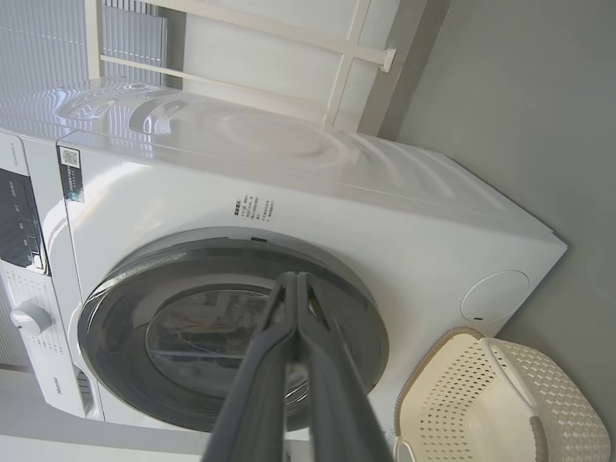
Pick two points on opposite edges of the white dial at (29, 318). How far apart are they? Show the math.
True size ≈ 5.1 cm
Edges: (18, 306), (42, 331)
Size in pixels = √((42 − 18)² + (331 − 306)²) = 35 px
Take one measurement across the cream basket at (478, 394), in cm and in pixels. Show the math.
True size ≈ 26.0 cm
Edges: (400, 394), (581, 394)
Size in pixels = 581 − 400 = 181 px
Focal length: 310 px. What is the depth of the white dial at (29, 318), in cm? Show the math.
Depth = focal length × true size / size in pixels = 310 × 5.1 / 35 = 45.2 cm
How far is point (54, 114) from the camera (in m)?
0.388
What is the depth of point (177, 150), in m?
0.381
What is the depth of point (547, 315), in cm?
45.3
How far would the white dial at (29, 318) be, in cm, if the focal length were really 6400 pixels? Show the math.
Depth = focal length × true size / size in pixels = 6400 × 5.1 / 35 = 932.6 cm
